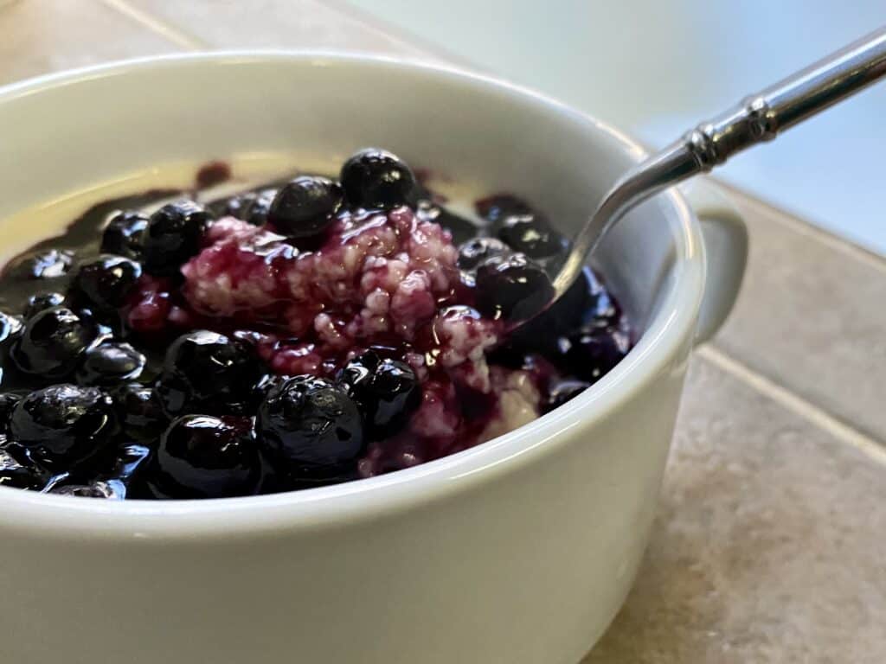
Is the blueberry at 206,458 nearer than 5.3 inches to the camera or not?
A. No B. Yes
A. No
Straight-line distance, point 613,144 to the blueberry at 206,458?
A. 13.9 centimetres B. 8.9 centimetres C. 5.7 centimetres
B. 8.9 centimetres
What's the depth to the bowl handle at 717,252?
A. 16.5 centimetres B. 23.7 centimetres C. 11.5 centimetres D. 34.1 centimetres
B. 23.7 centimetres
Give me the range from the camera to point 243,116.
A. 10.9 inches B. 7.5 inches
A. 10.9 inches
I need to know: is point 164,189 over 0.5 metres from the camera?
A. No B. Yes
A. No
